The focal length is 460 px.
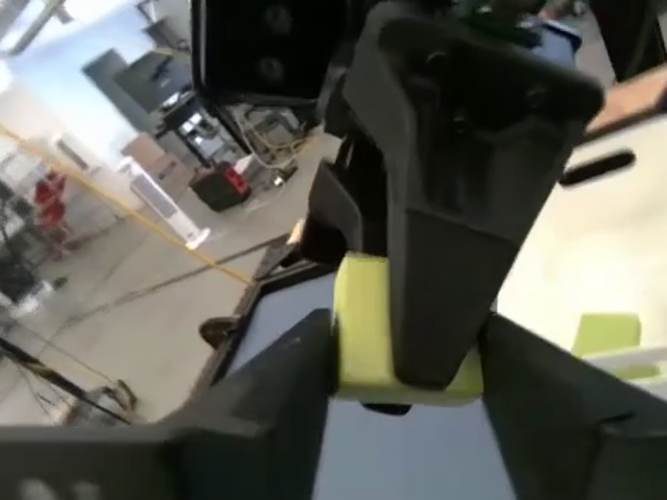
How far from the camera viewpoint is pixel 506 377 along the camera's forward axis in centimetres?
8.3

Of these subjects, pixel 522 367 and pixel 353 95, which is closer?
pixel 522 367

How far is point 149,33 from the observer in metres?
4.061

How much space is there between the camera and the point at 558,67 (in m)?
0.100

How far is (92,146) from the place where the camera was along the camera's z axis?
13.355ft

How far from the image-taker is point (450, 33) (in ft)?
0.320

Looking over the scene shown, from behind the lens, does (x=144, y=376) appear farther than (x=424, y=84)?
Yes

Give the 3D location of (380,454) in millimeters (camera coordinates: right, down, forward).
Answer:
(37, 157, 347)

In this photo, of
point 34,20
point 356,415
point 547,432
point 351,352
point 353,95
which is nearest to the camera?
point 547,432

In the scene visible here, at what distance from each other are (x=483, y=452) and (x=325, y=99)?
0.254m

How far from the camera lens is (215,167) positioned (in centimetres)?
403.1

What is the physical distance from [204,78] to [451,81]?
8.8cm

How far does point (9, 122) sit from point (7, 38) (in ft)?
2.085

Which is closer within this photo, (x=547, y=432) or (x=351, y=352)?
(x=547, y=432)

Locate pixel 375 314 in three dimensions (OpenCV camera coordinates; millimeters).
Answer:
(9, 13, 96)

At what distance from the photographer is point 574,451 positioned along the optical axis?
62 millimetres

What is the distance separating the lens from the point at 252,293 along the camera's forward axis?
2.163 ft

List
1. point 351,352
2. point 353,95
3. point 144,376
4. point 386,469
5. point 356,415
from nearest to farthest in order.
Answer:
point 351,352 < point 353,95 < point 386,469 < point 356,415 < point 144,376

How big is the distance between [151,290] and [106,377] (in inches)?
36.97

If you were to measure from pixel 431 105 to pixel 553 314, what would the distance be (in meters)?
0.291

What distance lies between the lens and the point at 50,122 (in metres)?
3.941

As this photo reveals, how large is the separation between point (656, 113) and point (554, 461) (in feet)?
1.378

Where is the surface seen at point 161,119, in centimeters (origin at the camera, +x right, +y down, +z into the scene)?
(-149.8, -114.5, 411.0)
